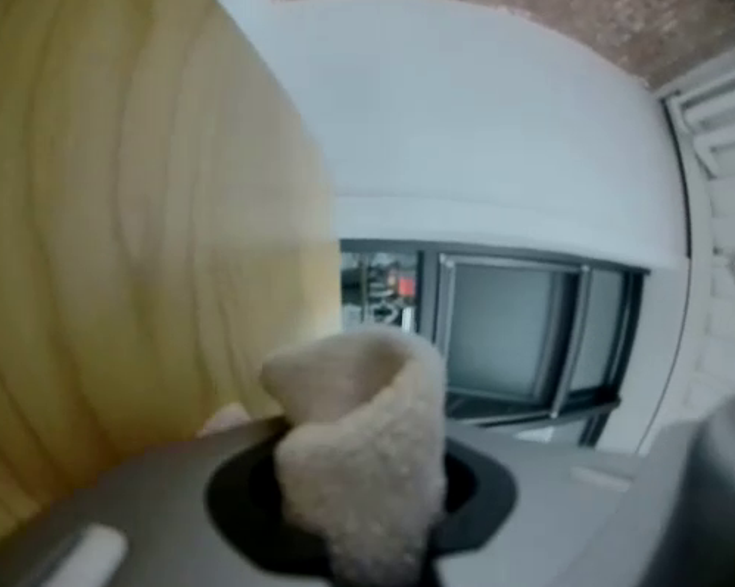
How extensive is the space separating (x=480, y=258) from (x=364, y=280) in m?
1.044

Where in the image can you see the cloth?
[366, 439]

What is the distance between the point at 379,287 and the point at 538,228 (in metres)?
1.353

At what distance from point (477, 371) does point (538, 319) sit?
45.9cm

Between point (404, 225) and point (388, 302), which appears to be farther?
point (388, 302)

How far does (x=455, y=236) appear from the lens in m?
0.733

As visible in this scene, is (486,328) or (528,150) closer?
(528,150)

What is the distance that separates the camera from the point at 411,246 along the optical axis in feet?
2.885

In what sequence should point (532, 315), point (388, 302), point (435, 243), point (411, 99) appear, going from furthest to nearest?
point (388, 302) → point (532, 315) → point (435, 243) → point (411, 99)

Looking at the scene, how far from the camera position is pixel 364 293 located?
1798 mm

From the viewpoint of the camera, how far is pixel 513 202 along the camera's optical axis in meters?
0.605

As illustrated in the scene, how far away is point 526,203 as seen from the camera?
604mm

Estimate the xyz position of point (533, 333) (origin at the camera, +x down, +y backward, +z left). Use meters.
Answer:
(0.224, -1.103, -0.957)

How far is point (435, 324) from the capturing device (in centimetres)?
93.9

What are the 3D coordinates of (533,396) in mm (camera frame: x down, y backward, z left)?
(619, -1099, -1014)

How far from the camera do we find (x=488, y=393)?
1173mm

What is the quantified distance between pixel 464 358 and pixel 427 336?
16.42 inches

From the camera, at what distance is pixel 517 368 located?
113.3 centimetres
